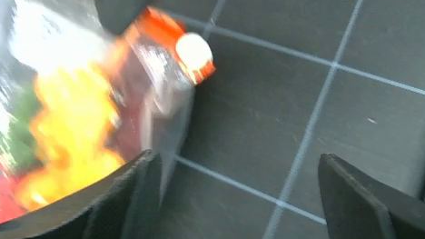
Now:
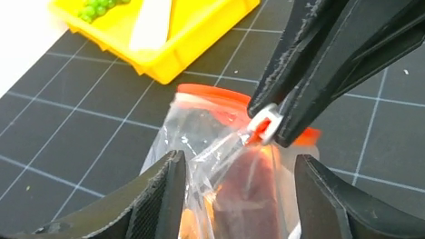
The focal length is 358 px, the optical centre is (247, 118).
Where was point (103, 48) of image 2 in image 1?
out of view
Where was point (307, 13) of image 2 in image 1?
moved
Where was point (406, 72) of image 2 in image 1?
out of view
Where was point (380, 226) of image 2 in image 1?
on the gripper
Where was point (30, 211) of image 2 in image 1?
out of view
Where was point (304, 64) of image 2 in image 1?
moved
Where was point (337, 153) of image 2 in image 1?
[312, 31]
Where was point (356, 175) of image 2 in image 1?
[334, 66]
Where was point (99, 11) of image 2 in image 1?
out of view
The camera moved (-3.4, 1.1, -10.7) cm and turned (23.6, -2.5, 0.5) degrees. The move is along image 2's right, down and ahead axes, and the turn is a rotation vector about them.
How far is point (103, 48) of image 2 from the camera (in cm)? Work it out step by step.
Same point in image 1: out of view, so can't triangulate
Depth by eye ≈ 62.2 cm
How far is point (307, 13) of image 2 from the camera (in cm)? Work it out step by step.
Same point in image 1: it moved, so can't triangulate
Depth by eye ≈ 11.7 cm
